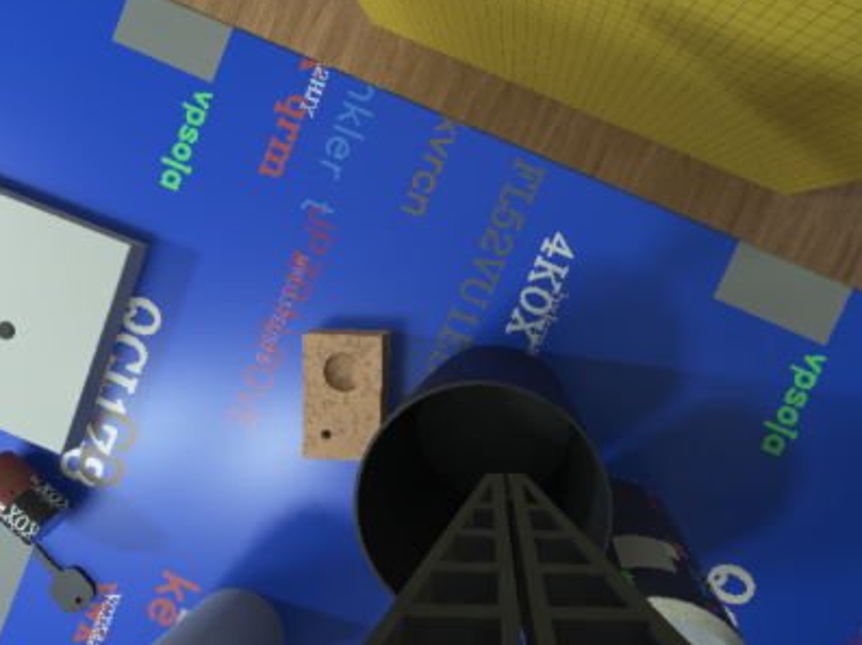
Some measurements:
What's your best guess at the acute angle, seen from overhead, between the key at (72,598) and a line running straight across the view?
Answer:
48 degrees
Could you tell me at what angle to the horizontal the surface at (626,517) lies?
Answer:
90 degrees
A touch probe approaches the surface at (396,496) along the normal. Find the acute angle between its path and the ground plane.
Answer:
3 degrees
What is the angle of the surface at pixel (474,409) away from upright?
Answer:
90 degrees
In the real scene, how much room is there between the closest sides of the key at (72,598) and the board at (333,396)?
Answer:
0.16 metres
